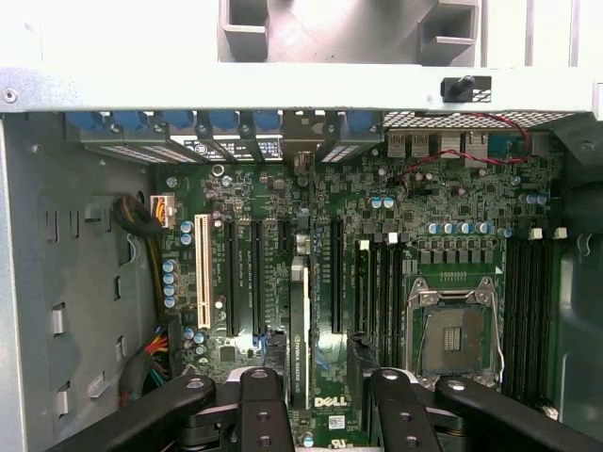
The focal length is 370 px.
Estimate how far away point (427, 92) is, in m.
0.138
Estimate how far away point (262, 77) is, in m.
0.134
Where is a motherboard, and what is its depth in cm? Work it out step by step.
Position in the image: (378, 249)
Edges: (166, 314), (508, 281)
Span in the image = √((508 - 166)² + (314 - 281)²) = 344 px
Physical span ≈ 27.7 cm
Depth = focal length × physical span / span in the image = 370 × 27.7 / 344 = 29.8 cm
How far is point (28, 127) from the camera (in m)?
0.149
